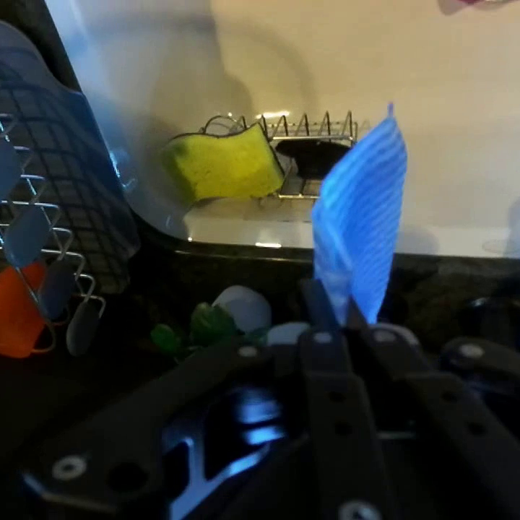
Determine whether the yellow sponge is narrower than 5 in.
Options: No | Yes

Yes

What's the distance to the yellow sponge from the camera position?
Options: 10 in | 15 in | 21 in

21 in

